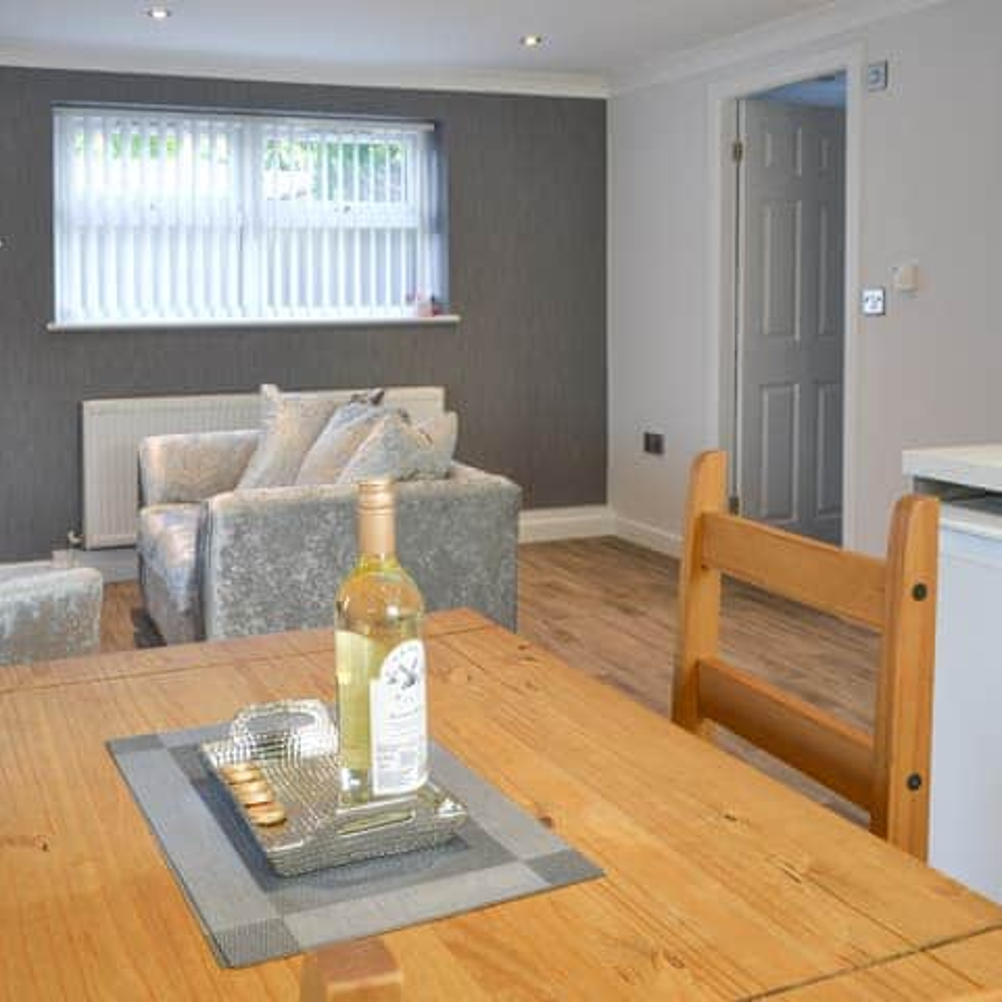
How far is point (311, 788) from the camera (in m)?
1.021
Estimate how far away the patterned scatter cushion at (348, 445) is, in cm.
418.8
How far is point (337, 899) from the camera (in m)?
0.967
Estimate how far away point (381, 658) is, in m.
1.006
